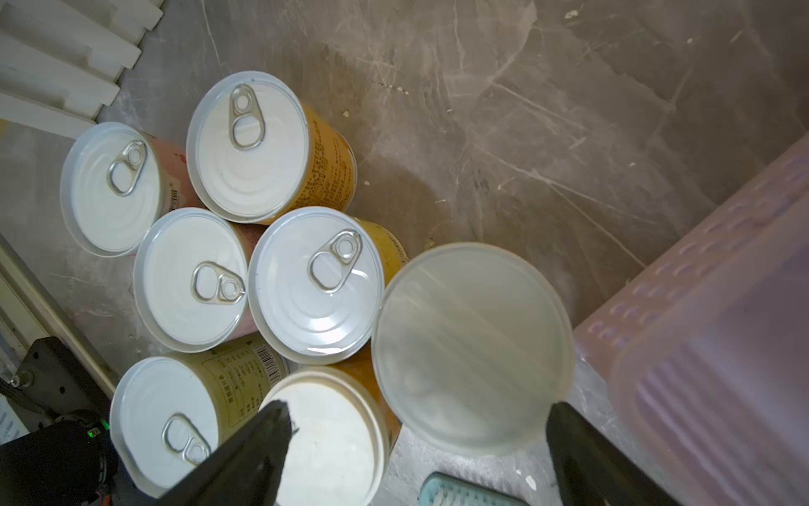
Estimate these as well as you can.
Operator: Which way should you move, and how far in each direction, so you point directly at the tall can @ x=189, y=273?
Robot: left by 5.0 inches, then up by 0.3 inches
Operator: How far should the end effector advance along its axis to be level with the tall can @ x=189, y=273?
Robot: 3.0 inches
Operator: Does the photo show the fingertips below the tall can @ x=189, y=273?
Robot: yes
